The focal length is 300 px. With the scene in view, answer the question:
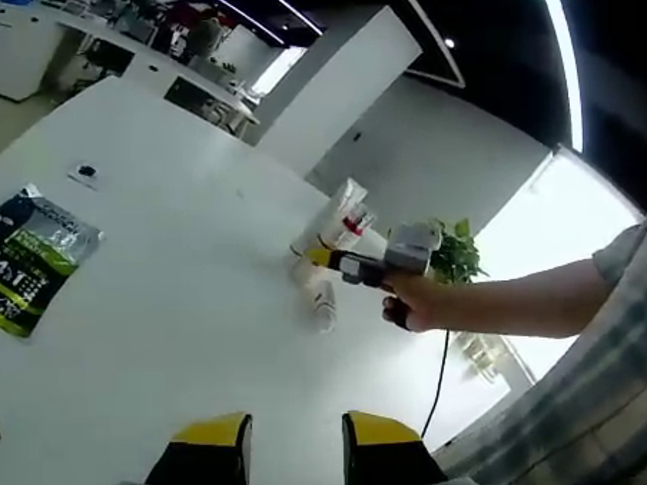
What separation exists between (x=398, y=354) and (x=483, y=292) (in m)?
0.292

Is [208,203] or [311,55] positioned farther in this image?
[311,55]

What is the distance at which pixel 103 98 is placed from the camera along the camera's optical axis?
527 mm

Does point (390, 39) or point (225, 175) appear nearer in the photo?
point (225, 175)

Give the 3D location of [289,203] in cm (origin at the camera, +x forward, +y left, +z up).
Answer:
(86.0, 9.5, 11.1)

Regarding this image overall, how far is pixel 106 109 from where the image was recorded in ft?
1.606

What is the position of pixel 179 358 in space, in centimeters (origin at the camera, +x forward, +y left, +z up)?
(22.1, 12.1, -9.6)

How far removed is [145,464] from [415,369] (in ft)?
1.857

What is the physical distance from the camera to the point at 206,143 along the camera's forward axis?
0.776 meters

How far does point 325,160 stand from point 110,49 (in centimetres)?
292.8

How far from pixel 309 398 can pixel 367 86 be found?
3.060 metres

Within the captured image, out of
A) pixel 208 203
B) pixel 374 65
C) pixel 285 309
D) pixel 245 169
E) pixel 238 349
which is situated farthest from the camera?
pixel 374 65

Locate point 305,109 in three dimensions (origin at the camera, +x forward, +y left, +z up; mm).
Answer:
(2699, 144, 1278)

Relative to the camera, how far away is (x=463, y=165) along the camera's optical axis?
277.9 cm

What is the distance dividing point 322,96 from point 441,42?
54.70 inches

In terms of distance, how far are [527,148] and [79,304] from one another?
330.6 centimetres

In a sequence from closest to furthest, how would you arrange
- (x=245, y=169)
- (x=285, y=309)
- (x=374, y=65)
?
(x=285, y=309)
(x=245, y=169)
(x=374, y=65)

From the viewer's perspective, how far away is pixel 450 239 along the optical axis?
1183mm

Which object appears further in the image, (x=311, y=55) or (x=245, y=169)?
(x=311, y=55)

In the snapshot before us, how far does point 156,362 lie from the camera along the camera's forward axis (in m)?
0.200

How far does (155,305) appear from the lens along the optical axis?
24.5 centimetres

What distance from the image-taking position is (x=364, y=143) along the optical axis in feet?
11.867

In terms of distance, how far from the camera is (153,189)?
398mm
